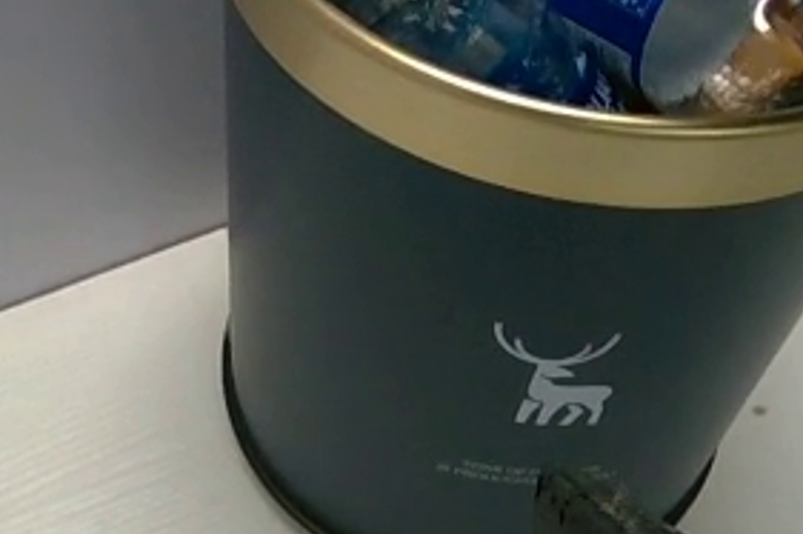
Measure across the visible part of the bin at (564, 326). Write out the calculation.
True size ≈ 20.4 cm
Opposite edges: (226, 41), (786, 339)
Apparent size = √((786 − 226)² + (339 − 41)²) = 634 px
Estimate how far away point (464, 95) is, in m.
0.266
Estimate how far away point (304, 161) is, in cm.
32.5
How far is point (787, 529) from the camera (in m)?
0.498
